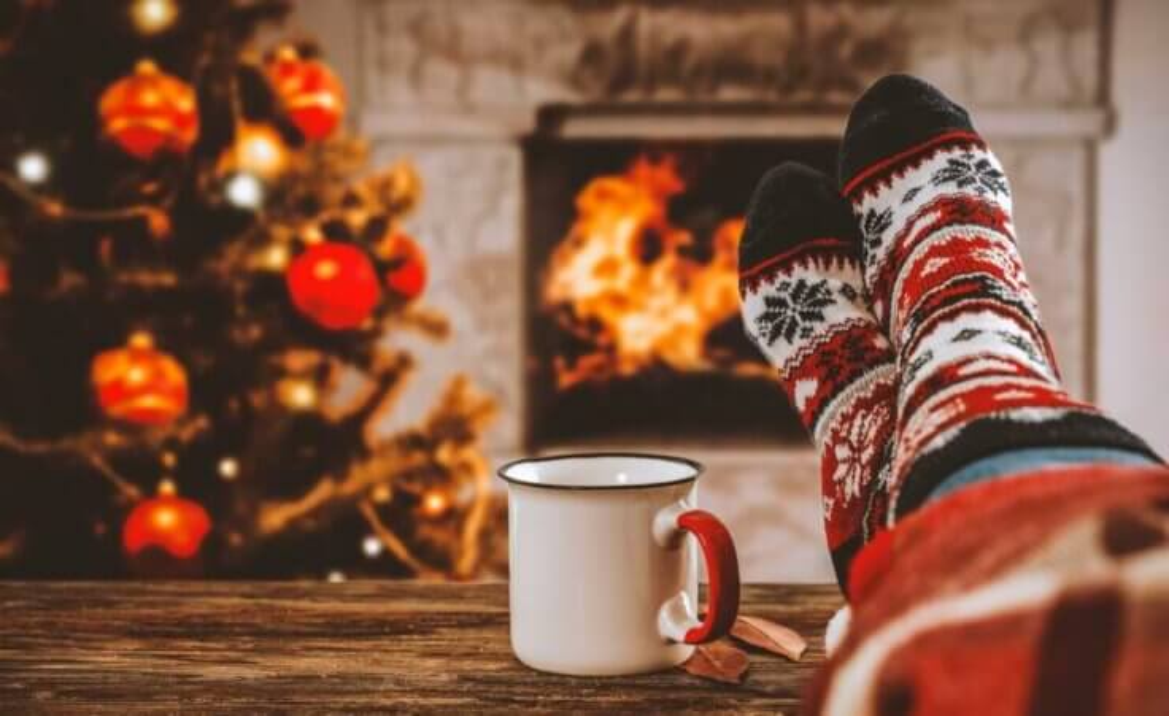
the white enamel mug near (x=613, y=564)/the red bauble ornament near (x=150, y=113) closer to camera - The white enamel mug.
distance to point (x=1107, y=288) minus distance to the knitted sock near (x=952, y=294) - 111 cm.
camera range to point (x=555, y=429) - 203 cm.
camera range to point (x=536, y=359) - 201 cm.
